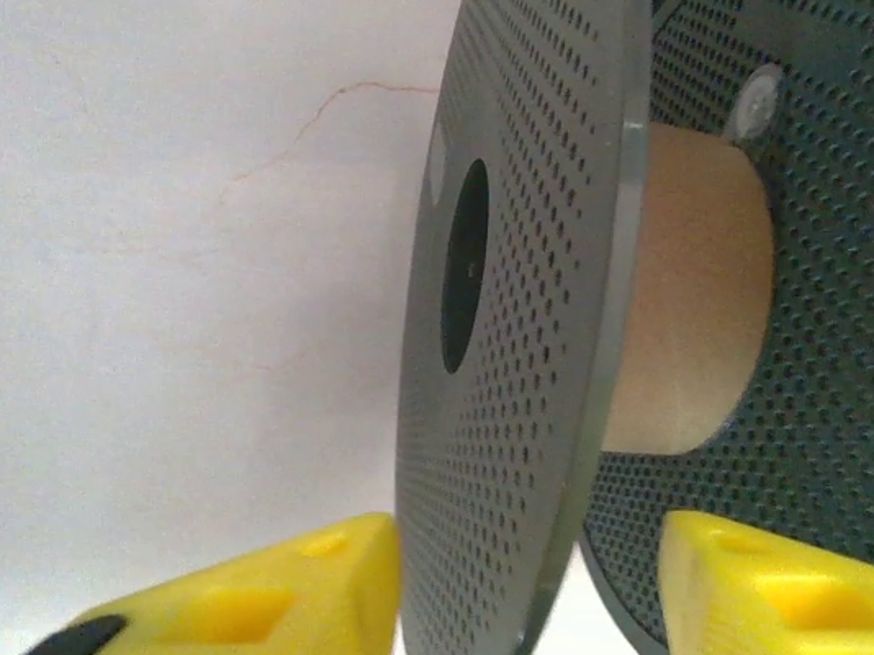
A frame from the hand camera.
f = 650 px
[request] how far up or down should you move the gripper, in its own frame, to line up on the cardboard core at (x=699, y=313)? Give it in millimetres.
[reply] up: 10
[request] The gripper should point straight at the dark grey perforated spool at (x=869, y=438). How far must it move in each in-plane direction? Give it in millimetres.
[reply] right: 60, up: 2
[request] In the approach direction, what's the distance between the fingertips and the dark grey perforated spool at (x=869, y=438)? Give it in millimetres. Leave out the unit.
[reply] 22
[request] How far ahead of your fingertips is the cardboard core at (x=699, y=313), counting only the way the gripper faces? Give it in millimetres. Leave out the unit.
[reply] 55
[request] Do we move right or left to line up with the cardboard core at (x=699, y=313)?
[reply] right
